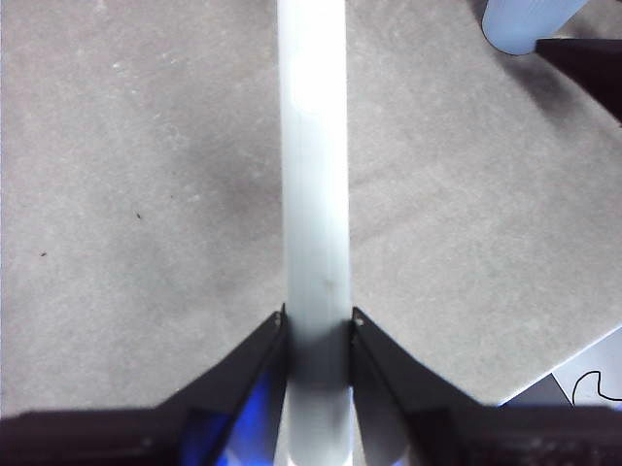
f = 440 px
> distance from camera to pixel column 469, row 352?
32.0 centimetres.
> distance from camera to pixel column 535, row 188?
35.5 centimetres.
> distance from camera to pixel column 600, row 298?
33.3 centimetres.
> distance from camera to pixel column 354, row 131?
36.3 centimetres.
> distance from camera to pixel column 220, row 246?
33.4 centimetres.
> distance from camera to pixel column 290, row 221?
11.6 centimetres.
